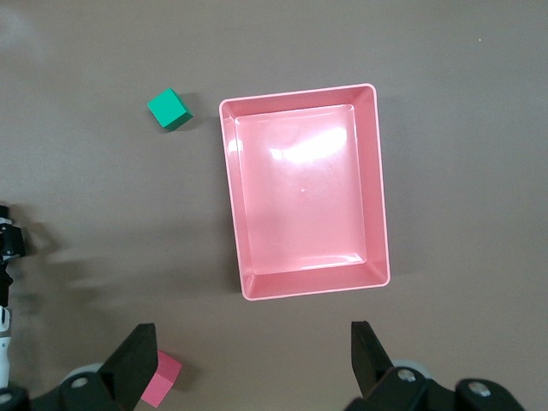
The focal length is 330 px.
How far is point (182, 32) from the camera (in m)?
0.576
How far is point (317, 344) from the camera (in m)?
0.645
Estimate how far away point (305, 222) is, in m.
0.615
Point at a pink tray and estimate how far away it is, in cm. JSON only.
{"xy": [380, 188], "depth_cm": 53.0}
